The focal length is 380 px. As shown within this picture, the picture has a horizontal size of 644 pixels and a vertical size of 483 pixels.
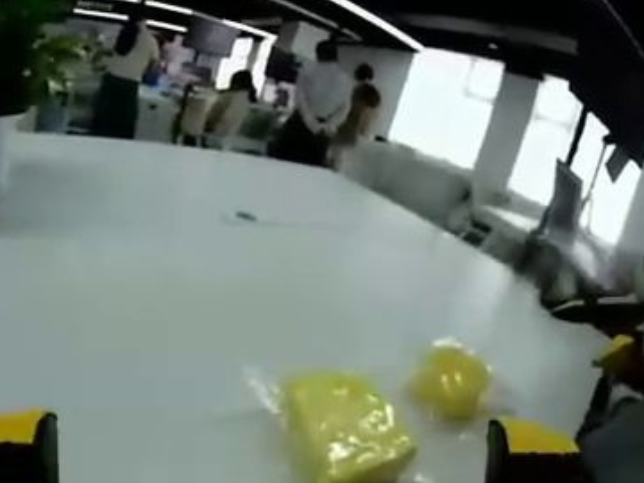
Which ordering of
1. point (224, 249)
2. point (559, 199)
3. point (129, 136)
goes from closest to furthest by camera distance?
point (224, 249)
point (559, 199)
point (129, 136)

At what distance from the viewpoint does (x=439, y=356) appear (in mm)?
352

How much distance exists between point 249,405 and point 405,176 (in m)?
1.210

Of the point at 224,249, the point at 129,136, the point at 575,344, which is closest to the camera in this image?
the point at 224,249

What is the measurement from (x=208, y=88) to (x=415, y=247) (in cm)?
278.8

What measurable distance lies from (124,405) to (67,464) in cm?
6.6

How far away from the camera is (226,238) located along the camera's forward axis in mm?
539

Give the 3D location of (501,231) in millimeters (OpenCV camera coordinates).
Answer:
(1095, -57, 2120)

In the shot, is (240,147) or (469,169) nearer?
(240,147)

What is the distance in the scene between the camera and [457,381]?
326 millimetres

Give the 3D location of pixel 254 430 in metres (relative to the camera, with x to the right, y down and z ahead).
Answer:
(-0.045, 0.136, 0.245)

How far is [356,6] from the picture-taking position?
12.544 ft

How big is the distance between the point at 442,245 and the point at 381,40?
5244 millimetres

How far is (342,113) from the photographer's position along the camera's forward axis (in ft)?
8.913

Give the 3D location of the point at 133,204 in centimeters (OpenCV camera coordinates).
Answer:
(-29.3, -5.8, 53.8)

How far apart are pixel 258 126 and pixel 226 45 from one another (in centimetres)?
96.0

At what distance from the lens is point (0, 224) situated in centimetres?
34.2

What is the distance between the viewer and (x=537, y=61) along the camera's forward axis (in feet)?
11.815

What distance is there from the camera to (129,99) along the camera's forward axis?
7.238 ft

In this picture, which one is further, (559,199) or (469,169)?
(469,169)

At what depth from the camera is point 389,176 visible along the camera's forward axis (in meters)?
1.390

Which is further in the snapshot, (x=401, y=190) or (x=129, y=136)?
(x=129, y=136)

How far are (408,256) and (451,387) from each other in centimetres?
42.8
